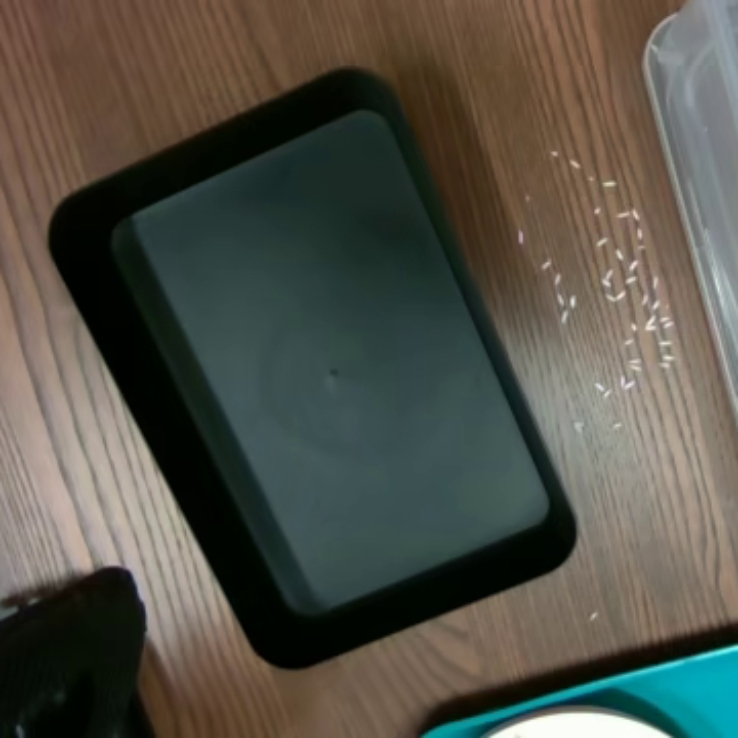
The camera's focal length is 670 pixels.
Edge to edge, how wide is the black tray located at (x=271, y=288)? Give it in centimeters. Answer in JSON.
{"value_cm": 19.2}

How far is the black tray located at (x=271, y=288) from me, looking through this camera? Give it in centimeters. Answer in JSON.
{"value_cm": 36.6}

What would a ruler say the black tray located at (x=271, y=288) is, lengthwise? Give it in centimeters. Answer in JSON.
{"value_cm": 28.6}

